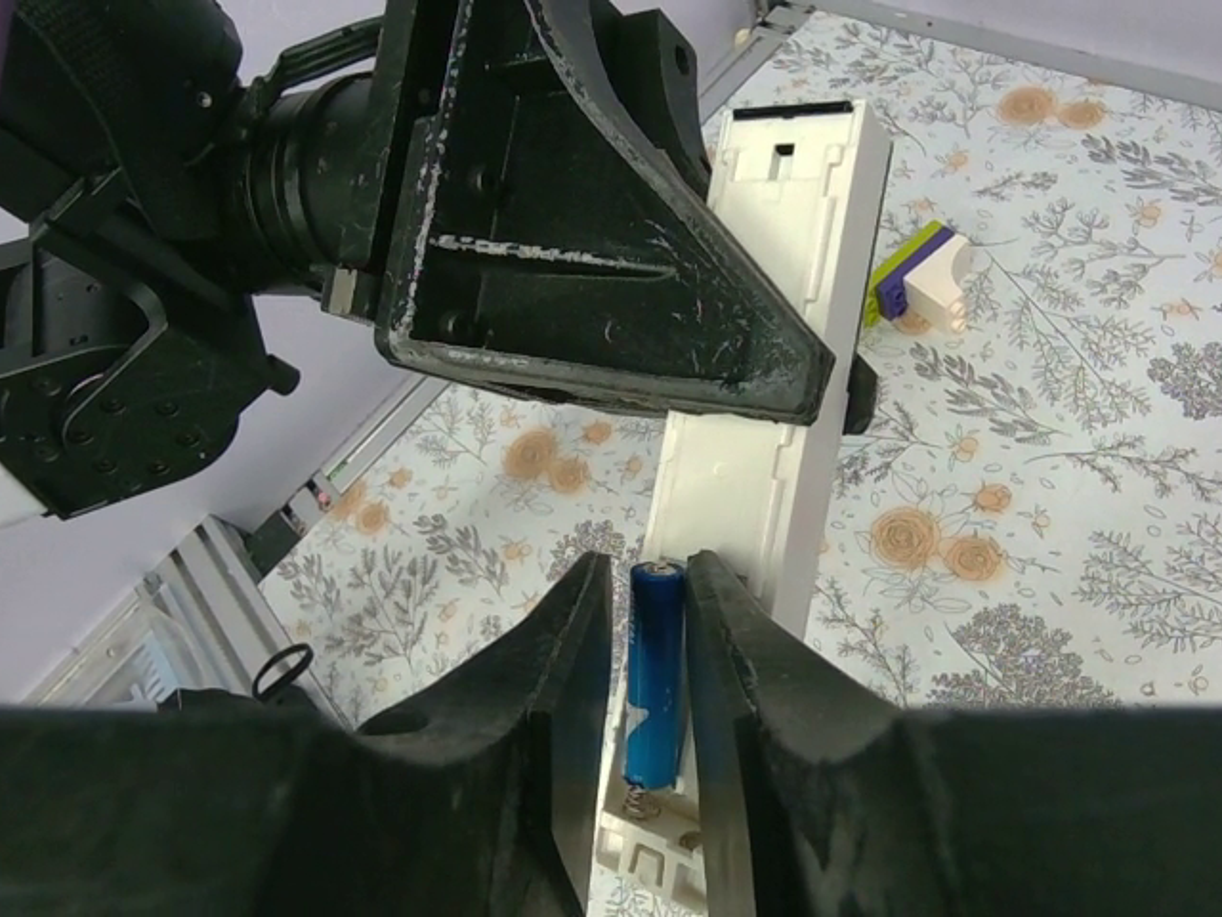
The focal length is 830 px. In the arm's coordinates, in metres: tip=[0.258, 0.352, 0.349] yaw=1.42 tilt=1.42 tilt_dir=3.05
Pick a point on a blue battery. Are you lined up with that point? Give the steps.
Blue battery: at (657, 577)
Spot straight below the gripper: (646, 569)
Gap right in the picture ~ 0.003 m
Gap up in the picture ~ -0.003 m
Picture right, in the arm's axes = (cos(yaw), sin(yaw)) = (cos(1.42), sin(1.42)) = (0.150, 0.989)
Picture up, in the arm's axes = (-sin(yaw), cos(yaw)) = (-0.989, 0.150)
Move = gap right * picture right + gap up * picture up = 0.003 * (0.150, 0.989) + (-0.003) * (-0.989, 0.150) = (0.003, 0.003) m
New position = tip + move = (0.258, 0.352) + (0.003, 0.003) = (0.261, 0.355) m
Distance to move = sqrt(0.003**2 + 0.003**2) = 0.004 m
Lined up (within 0.02 m)? 0.004 < 0.02, so yes
